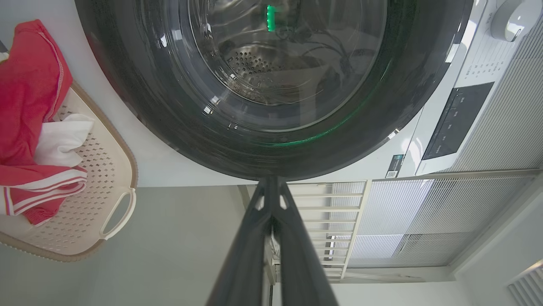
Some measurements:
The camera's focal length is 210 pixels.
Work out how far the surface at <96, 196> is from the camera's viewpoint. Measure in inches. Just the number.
17.2
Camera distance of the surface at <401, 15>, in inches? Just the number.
11.1
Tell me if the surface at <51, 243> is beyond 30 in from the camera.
nope
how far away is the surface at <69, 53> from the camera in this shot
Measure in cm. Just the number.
35.4
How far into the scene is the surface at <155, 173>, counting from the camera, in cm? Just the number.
47.9
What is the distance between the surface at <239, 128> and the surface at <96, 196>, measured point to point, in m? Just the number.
0.350
